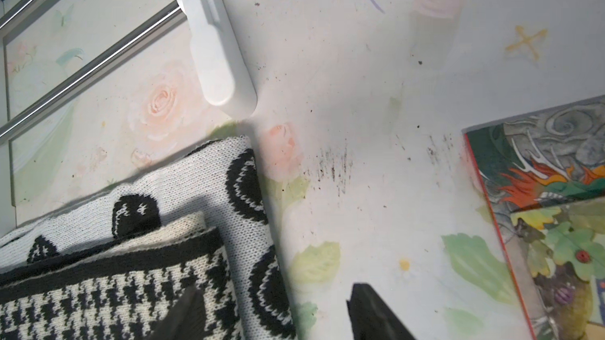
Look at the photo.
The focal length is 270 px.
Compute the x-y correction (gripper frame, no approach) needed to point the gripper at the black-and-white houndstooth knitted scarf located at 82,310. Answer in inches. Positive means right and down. -6.5, 5.6
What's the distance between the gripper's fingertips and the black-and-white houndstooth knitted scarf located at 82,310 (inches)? 9.3
